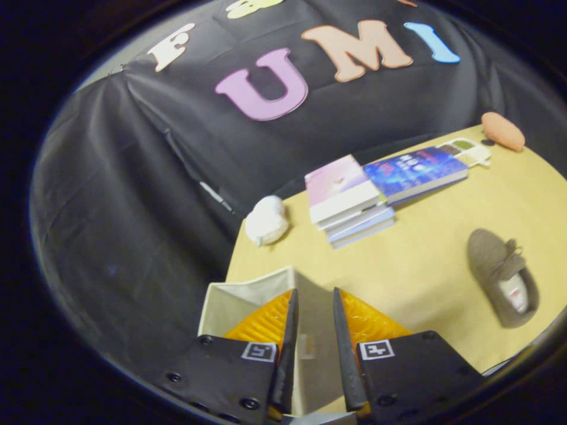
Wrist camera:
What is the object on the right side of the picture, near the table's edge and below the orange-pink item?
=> It is a brown lace-up shoe.
distance camera the box at [231, 301]
=> approx. 31.8 cm
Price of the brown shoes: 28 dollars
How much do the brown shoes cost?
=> 28 dollars
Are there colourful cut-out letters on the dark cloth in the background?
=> Yes, there are.
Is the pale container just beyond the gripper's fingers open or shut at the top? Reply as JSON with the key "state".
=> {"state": "open"}
